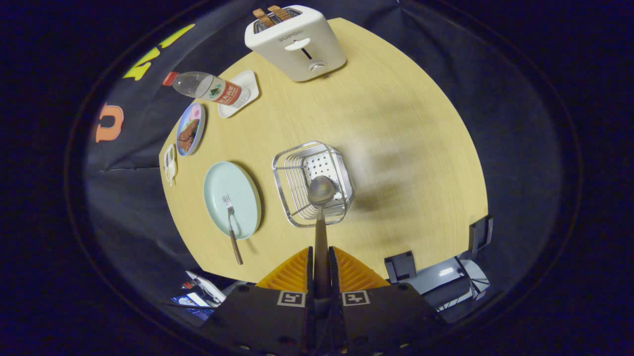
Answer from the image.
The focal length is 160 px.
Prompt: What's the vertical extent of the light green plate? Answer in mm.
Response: 18mm.

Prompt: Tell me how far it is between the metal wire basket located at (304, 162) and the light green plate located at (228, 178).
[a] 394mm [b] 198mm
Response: [b] 198mm

